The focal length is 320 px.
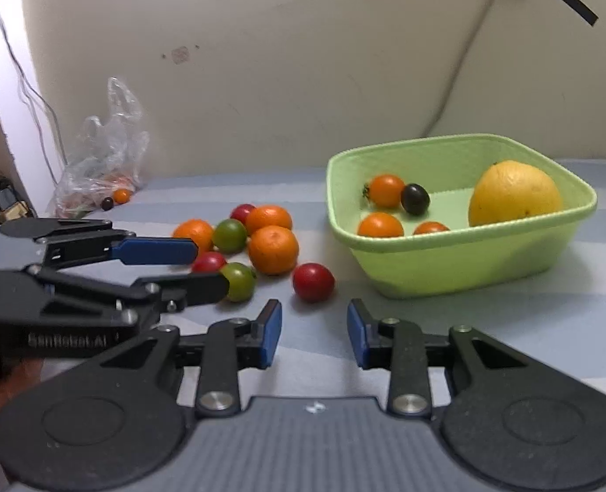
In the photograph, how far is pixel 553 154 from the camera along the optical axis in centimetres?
31.8

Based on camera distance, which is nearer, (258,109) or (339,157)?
(339,157)

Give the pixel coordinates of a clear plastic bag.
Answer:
[101,158]

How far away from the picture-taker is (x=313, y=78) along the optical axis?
15.49 inches

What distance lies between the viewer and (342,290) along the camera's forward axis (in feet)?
0.683

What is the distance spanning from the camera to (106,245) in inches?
7.08

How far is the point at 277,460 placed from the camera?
0.042 m

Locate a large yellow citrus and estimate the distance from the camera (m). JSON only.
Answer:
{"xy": [514, 200], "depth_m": 0.153}

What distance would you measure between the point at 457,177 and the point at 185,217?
313 mm

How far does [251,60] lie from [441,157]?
0.301 m

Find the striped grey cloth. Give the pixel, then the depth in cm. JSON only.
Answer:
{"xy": [540, 321], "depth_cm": 14.0}

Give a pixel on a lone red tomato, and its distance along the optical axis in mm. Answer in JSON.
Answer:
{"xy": [314, 282], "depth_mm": 196}

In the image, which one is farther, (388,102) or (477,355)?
(388,102)

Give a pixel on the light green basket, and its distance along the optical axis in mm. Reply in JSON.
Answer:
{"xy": [452, 263], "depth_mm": 156}

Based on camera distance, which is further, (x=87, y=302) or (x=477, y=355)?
(x=87, y=302)

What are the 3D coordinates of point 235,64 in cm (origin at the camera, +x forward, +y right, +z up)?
(41.8, -10.2, 26.6)

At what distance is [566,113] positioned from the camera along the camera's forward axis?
28.1 cm

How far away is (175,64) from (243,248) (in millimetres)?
382

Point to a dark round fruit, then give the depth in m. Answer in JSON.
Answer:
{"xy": [415, 199], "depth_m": 0.251}

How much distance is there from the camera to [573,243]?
0.180 m

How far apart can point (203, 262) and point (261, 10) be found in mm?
356

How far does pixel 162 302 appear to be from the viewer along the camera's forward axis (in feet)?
0.474

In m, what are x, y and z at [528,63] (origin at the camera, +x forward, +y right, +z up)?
(0.273, 0.268, 0.214)
